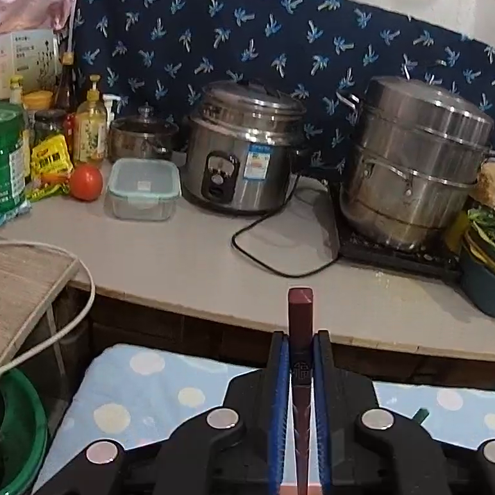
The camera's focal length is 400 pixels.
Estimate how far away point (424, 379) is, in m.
0.83
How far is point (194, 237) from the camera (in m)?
0.73
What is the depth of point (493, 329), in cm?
70.6
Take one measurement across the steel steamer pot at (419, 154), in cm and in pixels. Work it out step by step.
True span ≈ 25.0 cm
Edge pixels: (353, 144), (469, 188)
Span in pixels = √((469 − 353)² + (188 − 144)²) = 124 px
